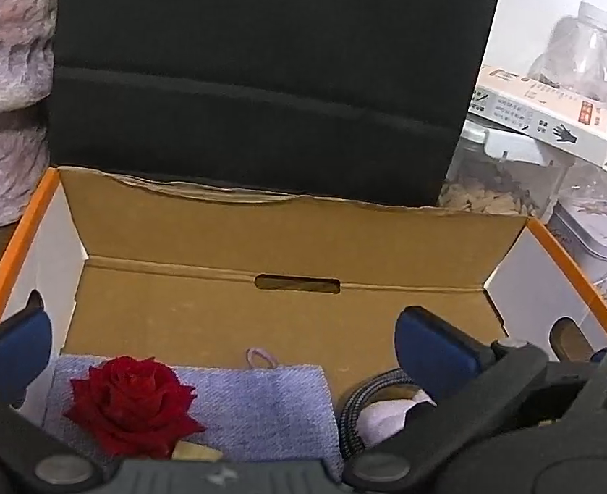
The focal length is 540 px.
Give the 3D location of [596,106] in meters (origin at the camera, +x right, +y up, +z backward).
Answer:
(0.236, 0.101, -0.372)

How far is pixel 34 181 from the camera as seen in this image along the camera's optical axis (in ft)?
1.127

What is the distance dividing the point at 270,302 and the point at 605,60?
0.367 m

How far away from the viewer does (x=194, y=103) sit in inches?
11.88

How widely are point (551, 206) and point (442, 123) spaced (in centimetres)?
17.3

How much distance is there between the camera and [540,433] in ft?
0.228

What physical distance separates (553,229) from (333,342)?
0.235m

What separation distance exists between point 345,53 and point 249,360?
0.598 feet

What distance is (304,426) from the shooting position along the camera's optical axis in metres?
0.258

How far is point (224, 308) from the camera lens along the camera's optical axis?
332mm

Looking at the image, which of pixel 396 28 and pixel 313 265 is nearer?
pixel 396 28

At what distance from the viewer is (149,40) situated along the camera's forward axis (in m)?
0.278

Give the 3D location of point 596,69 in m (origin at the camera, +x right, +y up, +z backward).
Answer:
(0.268, 0.146, -0.414)

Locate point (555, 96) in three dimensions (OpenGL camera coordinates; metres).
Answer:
(0.193, 0.105, -0.364)

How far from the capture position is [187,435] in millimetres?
235

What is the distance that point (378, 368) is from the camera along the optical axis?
1.050ft

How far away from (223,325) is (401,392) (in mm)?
112

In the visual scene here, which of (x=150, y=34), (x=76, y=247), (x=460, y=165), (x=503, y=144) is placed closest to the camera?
(x=150, y=34)

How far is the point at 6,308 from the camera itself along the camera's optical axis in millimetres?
204

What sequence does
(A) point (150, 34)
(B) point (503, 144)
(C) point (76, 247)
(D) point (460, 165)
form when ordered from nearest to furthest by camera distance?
1. (A) point (150, 34)
2. (C) point (76, 247)
3. (B) point (503, 144)
4. (D) point (460, 165)

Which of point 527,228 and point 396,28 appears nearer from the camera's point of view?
point 396,28

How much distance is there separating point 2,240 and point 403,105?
0.280 m

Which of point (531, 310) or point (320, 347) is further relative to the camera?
point (531, 310)
